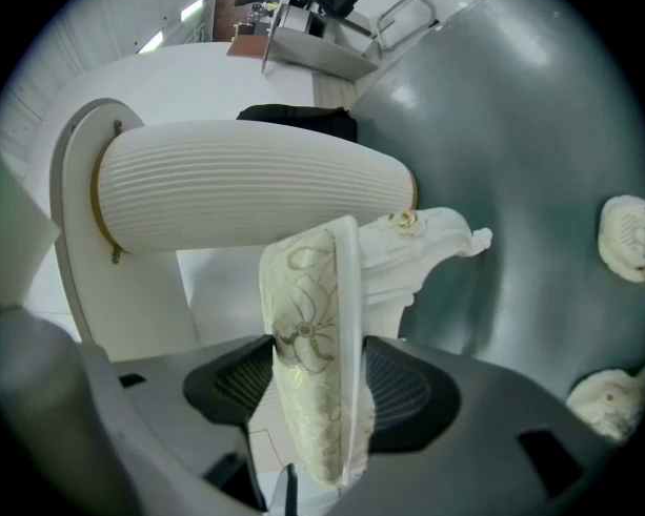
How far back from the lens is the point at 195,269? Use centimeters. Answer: Looks like 56.8 cm.
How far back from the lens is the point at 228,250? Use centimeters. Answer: Looks like 64.0 cm.
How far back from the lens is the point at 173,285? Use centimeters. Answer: Looks like 47.8 cm.
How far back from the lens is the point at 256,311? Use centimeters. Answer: Looks like 69.3 cm.
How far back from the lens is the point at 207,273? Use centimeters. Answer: Looks like 59.5 cm.
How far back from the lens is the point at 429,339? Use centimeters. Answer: Looks like 34.2 cm.
